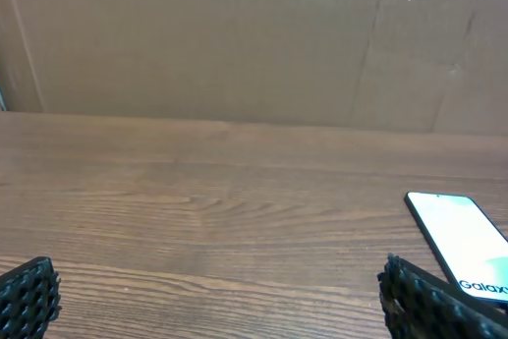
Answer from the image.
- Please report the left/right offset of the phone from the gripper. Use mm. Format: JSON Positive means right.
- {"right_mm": 260}
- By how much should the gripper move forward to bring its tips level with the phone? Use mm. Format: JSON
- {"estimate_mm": 159}
